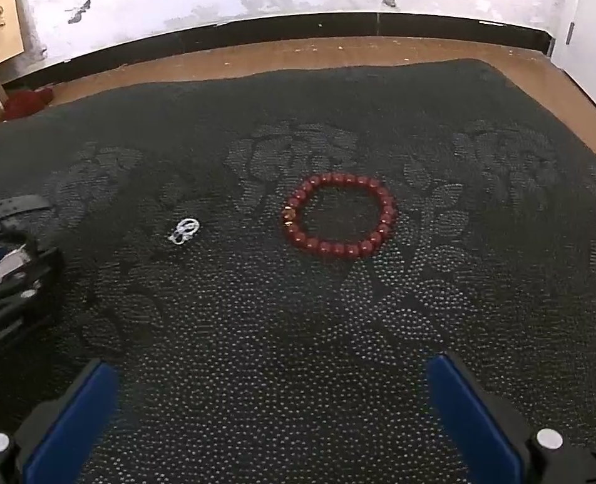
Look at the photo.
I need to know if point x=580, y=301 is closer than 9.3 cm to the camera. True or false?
false
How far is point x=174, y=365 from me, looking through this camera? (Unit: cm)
17.6
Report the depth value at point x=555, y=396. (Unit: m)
0.151
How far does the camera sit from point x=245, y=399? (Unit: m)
0.165
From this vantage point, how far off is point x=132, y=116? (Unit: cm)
31.7
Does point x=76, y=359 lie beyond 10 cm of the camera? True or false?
true
